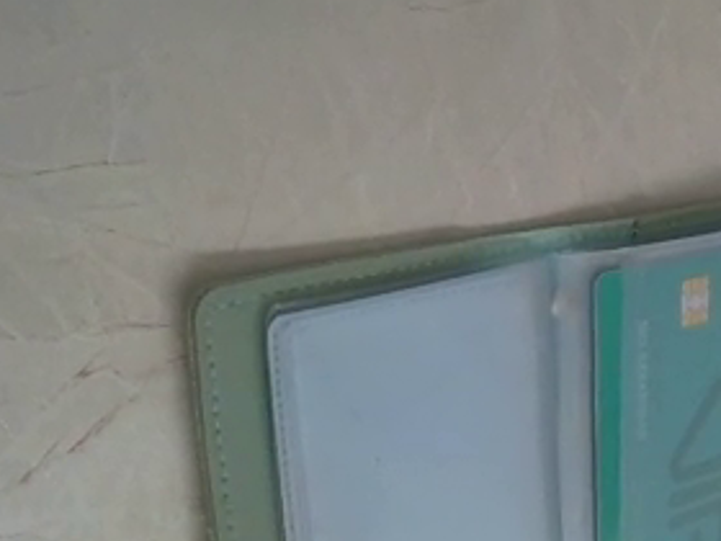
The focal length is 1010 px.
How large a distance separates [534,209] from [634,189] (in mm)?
29

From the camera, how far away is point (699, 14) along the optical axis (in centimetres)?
22.5

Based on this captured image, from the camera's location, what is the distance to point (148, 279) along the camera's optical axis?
6.67 inches

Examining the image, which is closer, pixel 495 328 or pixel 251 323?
pixel 251 323

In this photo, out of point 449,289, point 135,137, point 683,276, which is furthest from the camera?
point 683,276

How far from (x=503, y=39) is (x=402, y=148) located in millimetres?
31

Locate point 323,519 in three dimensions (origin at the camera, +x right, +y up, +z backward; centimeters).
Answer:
(-0.7, -4.5, -18.2)

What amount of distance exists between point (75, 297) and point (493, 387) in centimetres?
8.0

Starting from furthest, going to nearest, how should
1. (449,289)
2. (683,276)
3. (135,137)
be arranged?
(683,276) > (449,289) > (135,137)

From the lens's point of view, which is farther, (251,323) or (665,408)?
(665,408)

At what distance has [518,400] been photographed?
0.202m

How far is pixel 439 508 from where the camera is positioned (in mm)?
195

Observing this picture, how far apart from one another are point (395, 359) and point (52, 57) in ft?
0.244

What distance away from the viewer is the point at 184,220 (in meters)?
0.171

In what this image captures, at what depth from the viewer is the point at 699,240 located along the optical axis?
0.216m

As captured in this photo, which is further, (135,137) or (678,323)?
(678,323)

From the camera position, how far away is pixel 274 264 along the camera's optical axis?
0.592 ft

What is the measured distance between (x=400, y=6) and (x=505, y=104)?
0.030 metres

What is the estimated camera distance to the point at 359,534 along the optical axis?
18.6 cm

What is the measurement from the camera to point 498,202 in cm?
20.3

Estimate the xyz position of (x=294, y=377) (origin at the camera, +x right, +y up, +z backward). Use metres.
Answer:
(-0.011, -0.019, -0.176)

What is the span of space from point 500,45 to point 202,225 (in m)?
0.069

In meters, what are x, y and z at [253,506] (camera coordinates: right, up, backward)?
(-0.018, -0.041, -0.177)
